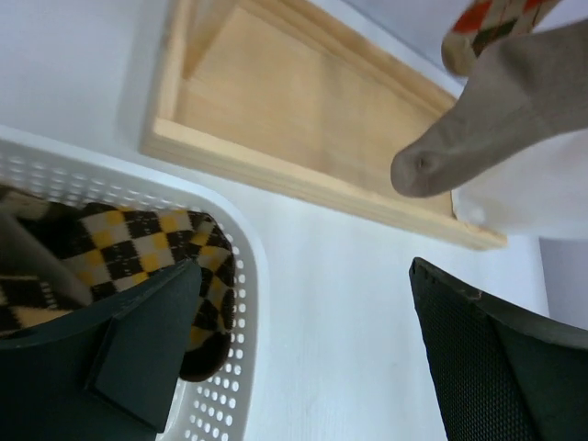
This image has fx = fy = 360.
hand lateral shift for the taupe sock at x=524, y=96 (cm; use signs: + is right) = 16
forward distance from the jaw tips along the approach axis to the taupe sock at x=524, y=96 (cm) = 16
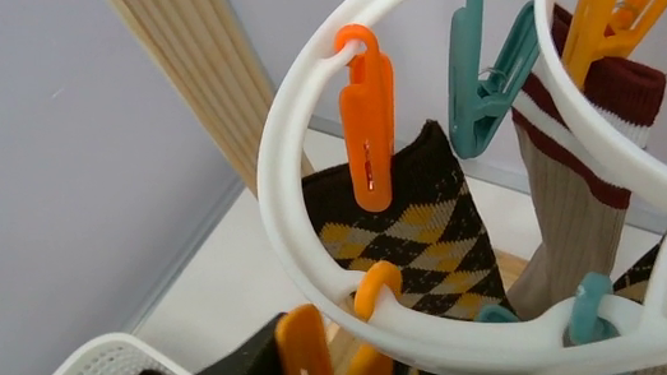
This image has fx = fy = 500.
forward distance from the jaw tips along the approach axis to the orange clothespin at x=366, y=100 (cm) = 5
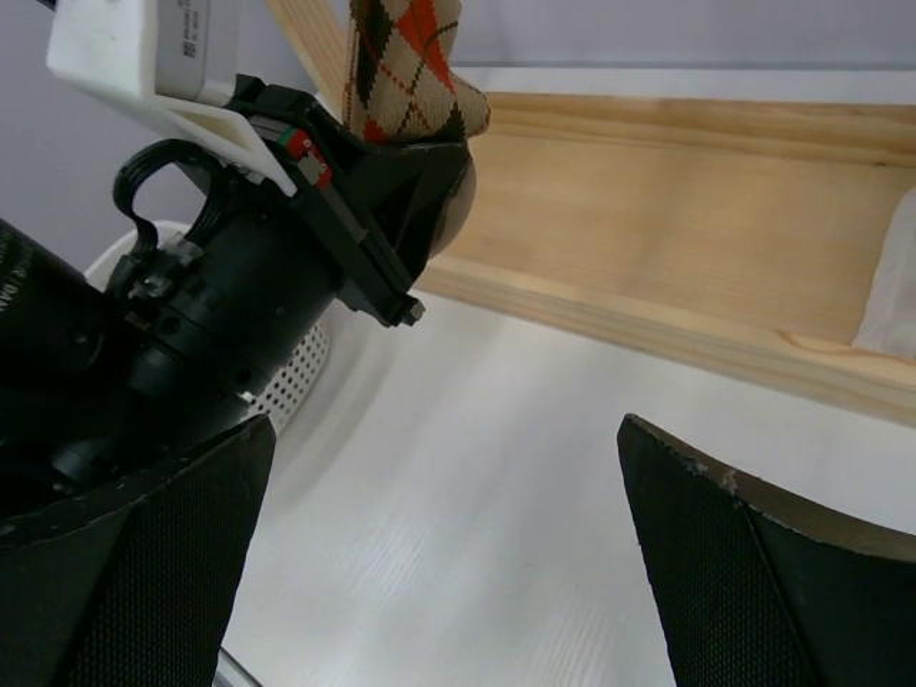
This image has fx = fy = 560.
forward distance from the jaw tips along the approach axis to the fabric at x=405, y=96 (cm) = 15
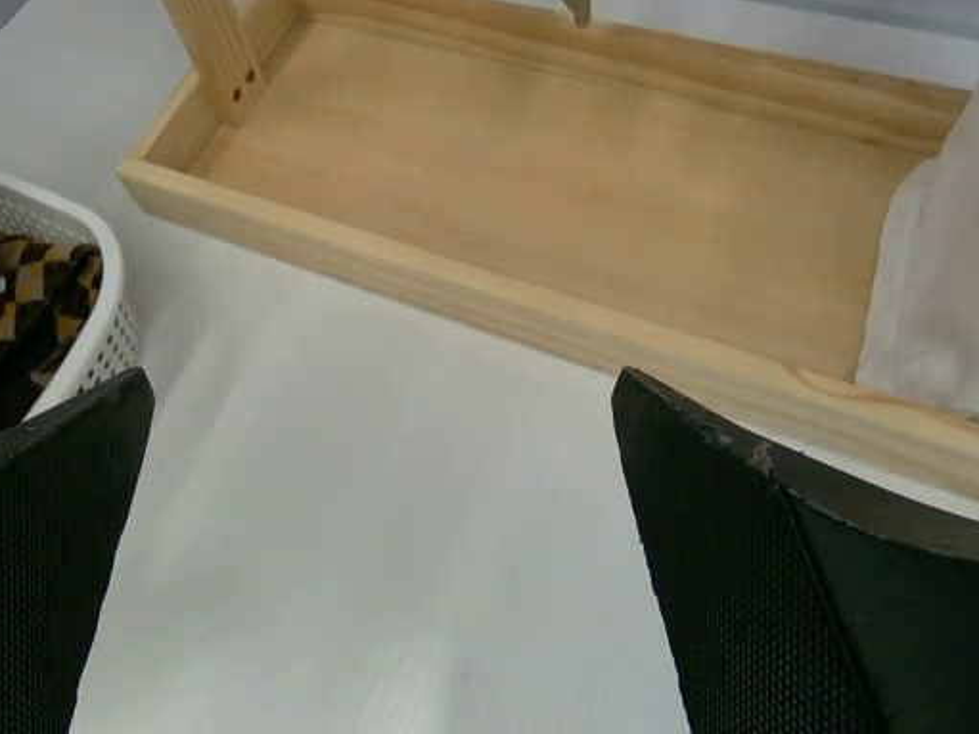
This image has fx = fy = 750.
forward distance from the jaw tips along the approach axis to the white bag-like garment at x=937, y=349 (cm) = 14
